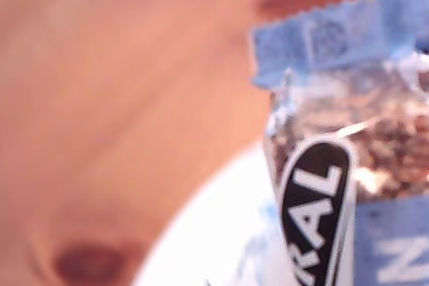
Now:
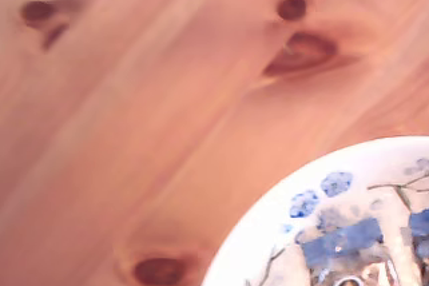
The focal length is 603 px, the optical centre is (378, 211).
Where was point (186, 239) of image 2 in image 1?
[131, 222]
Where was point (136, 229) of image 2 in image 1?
[65, 206]
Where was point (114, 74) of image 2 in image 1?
[56, 4]
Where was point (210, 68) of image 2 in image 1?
[183, 1]
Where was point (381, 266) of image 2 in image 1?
hidden
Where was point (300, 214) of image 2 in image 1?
hidden
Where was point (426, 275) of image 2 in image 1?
out of view
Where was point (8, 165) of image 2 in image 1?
out of view
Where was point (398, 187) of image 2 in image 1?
out of view
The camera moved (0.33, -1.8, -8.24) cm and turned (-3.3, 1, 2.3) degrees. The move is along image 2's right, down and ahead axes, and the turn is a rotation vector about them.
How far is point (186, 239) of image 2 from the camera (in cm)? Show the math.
Match in image 1: (131, 222)
Lens distortion: small
With the camera's turn undone = (131, 222) rotated by (3.3, -1, -2.3) degrees = (119, 197)
Disparity in x = 119 - 186 = -67 px
Pixels from centre = 119 - 378 = -259 px
Depth = (focal length · move right - pixels from centre · move ahead) / disparity = (603 · 0.33 - (-259) · (-8.24)) / (-67) = (198.99 - 2134.16) / (-67) = -1935.17 / (-67) = 28.9 cm
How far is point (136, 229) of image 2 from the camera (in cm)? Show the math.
Match in image 1: (65, 206)
Lens distortion: small
With the camera's turn undone = (65, 206) rotated by (3.3, -1, -2.3) degrees = (50, 184)
Disparity in x = 50 - 136 = -86 px
Pixels from centre = 50 - 378 = -328 px
Depth = (focal length · move right - pixels from centre · move ahead) / disparity = (603 · 0.33 - (-328) · (-8.24)) / (-86) = (198.99 - 2702.72) / (-86) = -2503.73 / (-86) = 29.1 cm
